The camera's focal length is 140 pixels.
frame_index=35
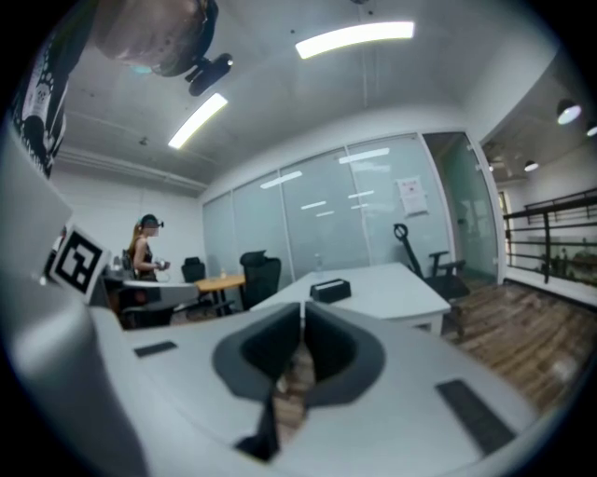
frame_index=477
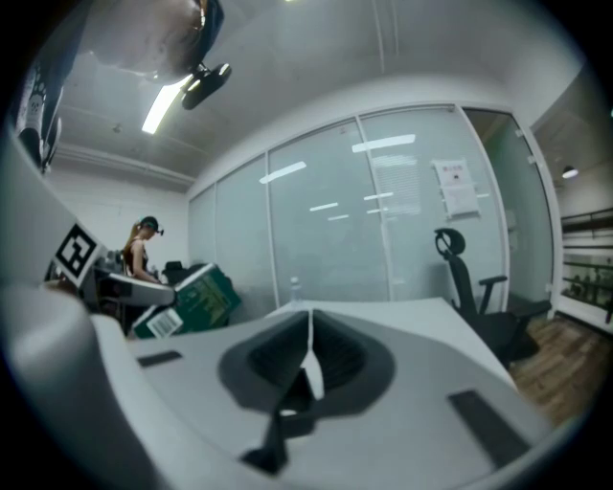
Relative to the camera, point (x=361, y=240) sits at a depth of one hundred eleven centimetres.
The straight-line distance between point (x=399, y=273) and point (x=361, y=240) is thirty-nine centimetres.
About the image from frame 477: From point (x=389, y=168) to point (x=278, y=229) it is one hundred eighteen centimetres.
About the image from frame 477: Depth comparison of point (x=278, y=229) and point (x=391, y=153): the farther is point (x=278, y=229).
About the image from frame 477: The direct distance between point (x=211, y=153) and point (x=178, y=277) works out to two hundred fifty-four centimetres.
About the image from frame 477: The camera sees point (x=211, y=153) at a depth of two hundred thirty centimetres.
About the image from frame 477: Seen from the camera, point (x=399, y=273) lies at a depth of ninety-eight centimetres.
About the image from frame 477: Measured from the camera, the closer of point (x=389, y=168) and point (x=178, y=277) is point (x=389, y=168).
